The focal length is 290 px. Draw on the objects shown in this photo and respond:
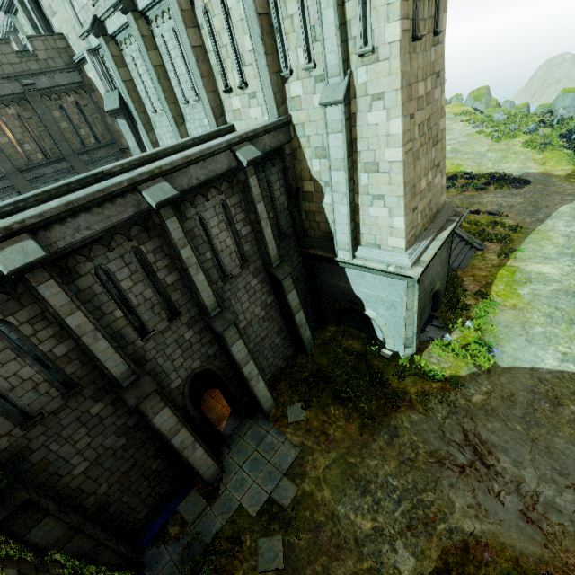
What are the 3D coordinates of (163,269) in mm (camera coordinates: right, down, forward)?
(-3706, -526, 8625)

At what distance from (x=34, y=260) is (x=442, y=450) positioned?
12.9m

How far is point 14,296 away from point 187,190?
15.7 ft

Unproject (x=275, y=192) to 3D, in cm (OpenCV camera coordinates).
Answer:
(-48, -372, 1127)

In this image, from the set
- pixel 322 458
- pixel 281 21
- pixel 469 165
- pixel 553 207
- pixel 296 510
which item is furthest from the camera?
pixel 469 165

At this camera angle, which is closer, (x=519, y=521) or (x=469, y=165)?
(x=519, y=521)

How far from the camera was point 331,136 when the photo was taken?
9.29 meters

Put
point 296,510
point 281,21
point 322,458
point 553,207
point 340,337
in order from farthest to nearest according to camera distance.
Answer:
point 553,207, point 340,337, point 322,458, point 296,510, point 281,21

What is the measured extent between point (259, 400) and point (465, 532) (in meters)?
7.66

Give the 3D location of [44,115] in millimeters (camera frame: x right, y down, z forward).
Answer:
(-14238, -10080, 16844)

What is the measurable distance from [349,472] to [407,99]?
1223cm

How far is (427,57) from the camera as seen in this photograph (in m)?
8.64

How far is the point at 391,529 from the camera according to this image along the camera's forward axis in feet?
28.7

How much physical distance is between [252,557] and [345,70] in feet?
49.1

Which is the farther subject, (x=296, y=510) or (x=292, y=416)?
(x=292, y=416)

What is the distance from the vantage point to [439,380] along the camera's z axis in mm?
11695

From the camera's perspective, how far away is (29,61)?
15.9 meters

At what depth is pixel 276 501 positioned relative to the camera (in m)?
10.0

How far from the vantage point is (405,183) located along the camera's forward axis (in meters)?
9.19

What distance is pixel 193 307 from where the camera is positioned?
32.0ft

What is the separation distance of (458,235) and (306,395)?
14.6 m

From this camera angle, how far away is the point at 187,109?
13.8 m

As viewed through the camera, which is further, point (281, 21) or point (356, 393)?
point (356, 393)
